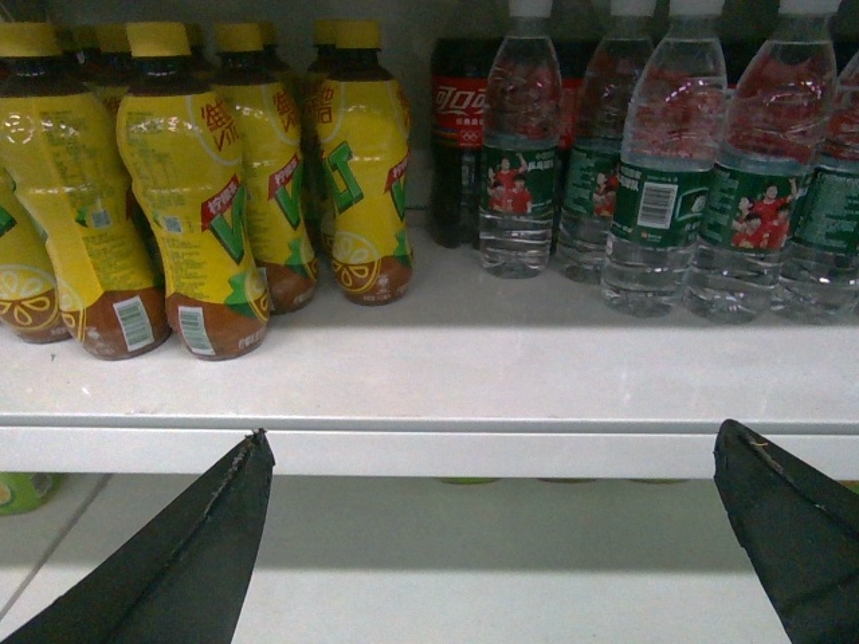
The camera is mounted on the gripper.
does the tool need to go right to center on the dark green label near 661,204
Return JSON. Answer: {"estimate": true}
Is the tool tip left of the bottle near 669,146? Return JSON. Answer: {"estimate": true}
